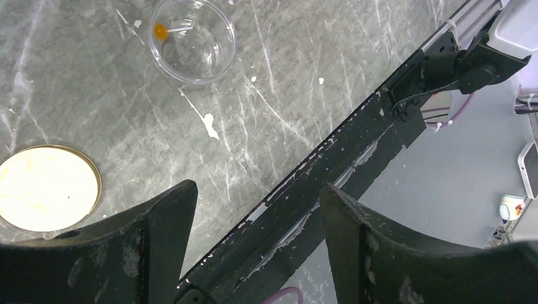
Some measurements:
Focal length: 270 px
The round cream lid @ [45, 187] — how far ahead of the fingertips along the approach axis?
About 2.2 inches, forward only.
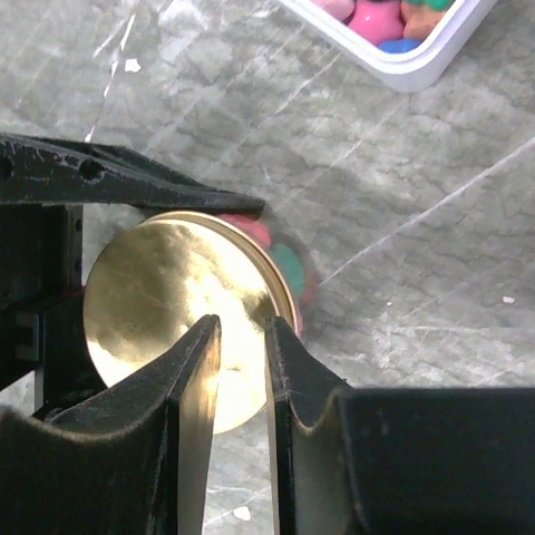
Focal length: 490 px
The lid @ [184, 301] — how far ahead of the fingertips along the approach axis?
About 0.7 inches, forward only.
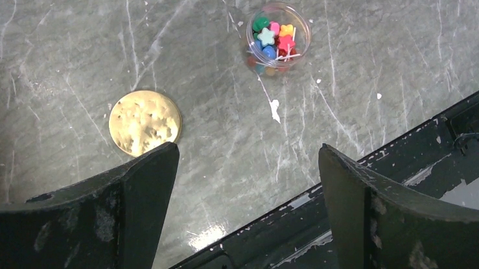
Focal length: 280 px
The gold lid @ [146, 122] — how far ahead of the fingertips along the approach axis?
About 5.0 inches, forward only.
